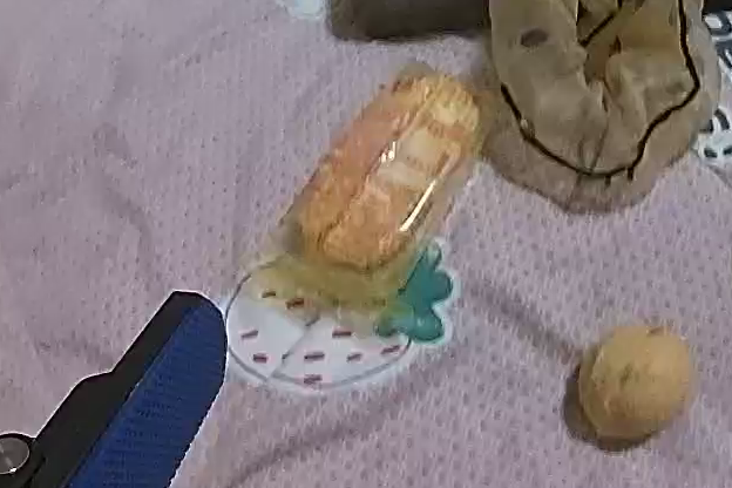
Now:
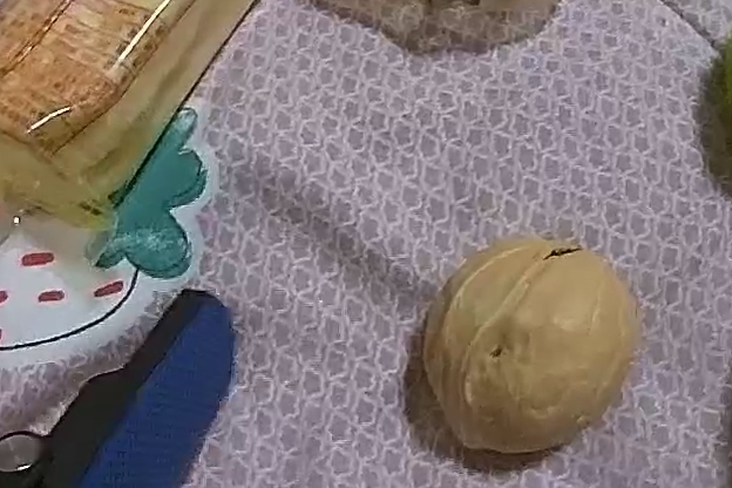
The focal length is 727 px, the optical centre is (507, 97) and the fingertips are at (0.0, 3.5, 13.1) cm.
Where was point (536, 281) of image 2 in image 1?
[642, 346]
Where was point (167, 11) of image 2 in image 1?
[432, 192]
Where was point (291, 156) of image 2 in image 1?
[502, 276]
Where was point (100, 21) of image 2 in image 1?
[390, 197]
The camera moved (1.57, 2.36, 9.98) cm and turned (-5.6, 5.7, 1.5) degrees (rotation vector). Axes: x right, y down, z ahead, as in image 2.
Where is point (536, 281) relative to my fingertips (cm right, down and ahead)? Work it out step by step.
In image 1: (642, 346)
Lens distortion: too large to triangulate
Depth by eye: about 10.5 cm
Right of the camera = (x - centre x) * depth / focal length = (536 - 507) * 10.5 / 727 = 0.4 cm
Down from the camera = (y - centre y) * depth / focal length = (281 - 97) * 10.5 / 727 = 2.7 cm
From the fingertips = (right, down, depth) - fingertips = (0.4, 2.7, 10.5) - (0.0, 3.5, 13.1) = (0.4, -0.8, -2.6) cm
Between the fingers? maybe
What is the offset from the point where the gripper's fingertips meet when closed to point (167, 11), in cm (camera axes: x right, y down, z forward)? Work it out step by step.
In image 1: (432, 192)
Lens distortion: too large to triangulate
Depth by eye: about 11.7 cm
Right of the camera: about -6.0 cm
Down from the camera: about -1.5 cm
From the fingertips = (right, down, depth) - fingertips = (-6.0, -1.5, 11.7) - (0.0, 3.5, 13.1) = (-6.0, -5.0, -1.4) cm
Between the fingers? no
